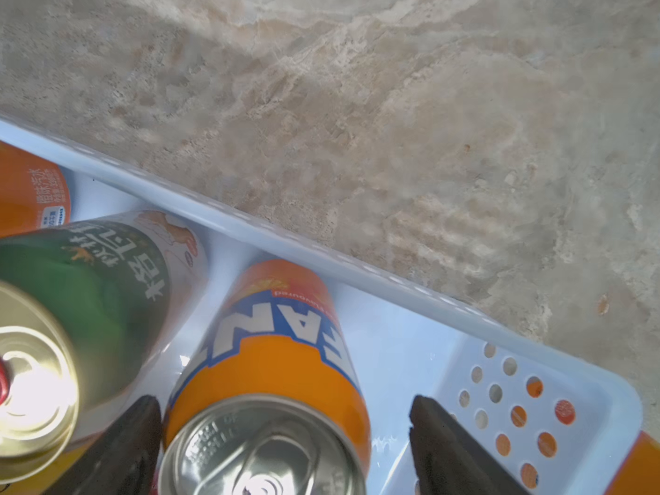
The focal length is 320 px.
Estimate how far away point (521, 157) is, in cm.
17.9
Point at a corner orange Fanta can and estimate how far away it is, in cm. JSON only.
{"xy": [265, 419], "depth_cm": 7.9}
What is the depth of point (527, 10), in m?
0.169
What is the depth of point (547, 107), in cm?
17.5
